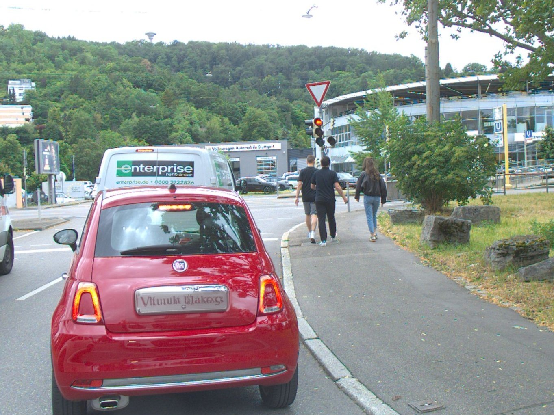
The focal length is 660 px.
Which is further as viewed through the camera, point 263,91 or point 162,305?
point 263,91

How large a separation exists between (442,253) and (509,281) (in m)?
2.27

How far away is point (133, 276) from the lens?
4.08 metres

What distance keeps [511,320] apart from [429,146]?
12.0m

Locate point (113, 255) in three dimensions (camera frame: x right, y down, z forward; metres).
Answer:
(-1.05, 0.29, 4.24)

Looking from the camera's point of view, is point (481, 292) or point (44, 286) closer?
point (481, 292)

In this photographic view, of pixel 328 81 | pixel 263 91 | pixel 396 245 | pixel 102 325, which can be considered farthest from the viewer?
pixel 263 91

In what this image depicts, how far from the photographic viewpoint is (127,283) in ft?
13.2

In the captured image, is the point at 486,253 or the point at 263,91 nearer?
the point at 486,253

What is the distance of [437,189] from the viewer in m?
18.1

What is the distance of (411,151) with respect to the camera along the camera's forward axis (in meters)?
18.3

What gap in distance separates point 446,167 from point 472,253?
8359 millimetres

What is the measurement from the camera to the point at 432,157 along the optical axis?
17681mm

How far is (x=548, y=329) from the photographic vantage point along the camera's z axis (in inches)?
240

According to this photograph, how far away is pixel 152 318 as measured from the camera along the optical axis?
13.4 ft

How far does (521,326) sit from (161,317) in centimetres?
383

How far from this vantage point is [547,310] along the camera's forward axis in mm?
6838

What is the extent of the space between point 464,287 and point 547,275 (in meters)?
1.01

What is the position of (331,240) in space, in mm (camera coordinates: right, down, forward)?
(1149, 661, 13883)

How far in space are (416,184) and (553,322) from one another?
12.0m

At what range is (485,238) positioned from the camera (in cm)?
1226

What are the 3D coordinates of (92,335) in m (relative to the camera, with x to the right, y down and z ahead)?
(-1.08, 0.71, 3.87)

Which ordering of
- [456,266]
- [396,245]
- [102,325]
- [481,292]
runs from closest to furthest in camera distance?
[102,325], [481,292], [456,266], [396,245]
